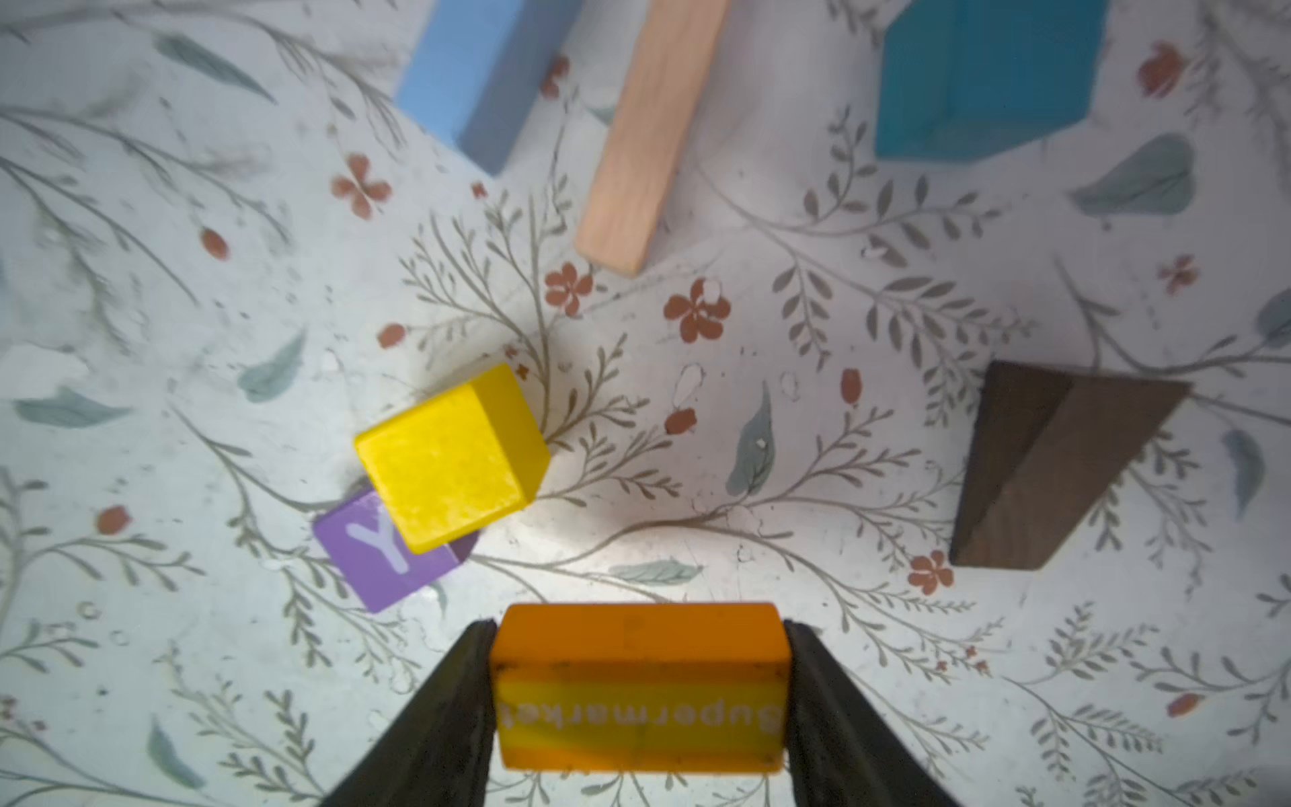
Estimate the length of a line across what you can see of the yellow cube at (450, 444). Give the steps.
Actual size ≈ 2.9 cm
Edge pixels: (428, 400), (490, 523)
Size in the image = sqrt((490 - 428)^2 + (523 - 400)^2) = 138 px
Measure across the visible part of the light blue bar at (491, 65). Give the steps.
Actual size ≈ 2.6 cm
Edge pixels: (423, 32), (536, 87)
Size in the image = sqrt((536 - 423)^2 + (87 - 32)^2) = 126 px
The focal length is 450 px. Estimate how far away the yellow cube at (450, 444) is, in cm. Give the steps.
Depth = focal length * actual size / size in the image = 450 * 2.9 / 138 = 9.5 cm
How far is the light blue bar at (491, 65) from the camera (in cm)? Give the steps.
Depth = focal length * actual size / size in the image = 450 * 2.6 / 126 = 9.3 cm
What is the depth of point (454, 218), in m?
0.118
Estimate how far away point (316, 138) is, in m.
0.114
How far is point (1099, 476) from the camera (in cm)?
11.7
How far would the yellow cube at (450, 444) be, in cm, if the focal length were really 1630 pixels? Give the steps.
Depth = focal length * actual size / size in the image = 1630 * 2.9 / 138 = 34.3 cm
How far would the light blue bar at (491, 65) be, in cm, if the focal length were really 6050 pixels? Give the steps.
Depth = focal length * actual size / size in the image = 6050 * 2.6 / 126 = 124.8 cm
